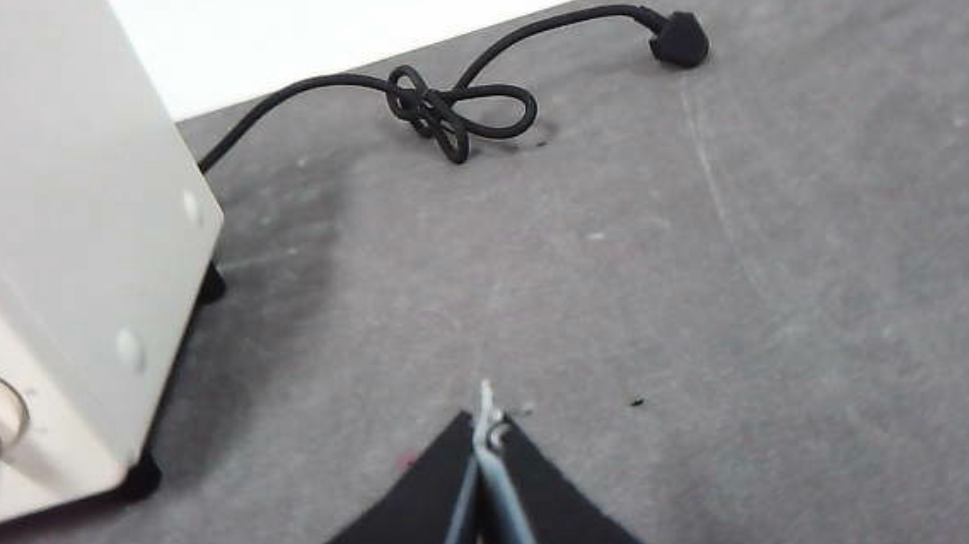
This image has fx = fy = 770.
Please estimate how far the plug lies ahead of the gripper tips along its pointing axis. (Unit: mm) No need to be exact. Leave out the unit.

418

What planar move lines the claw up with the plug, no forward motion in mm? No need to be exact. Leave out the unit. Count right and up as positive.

[128, 35]

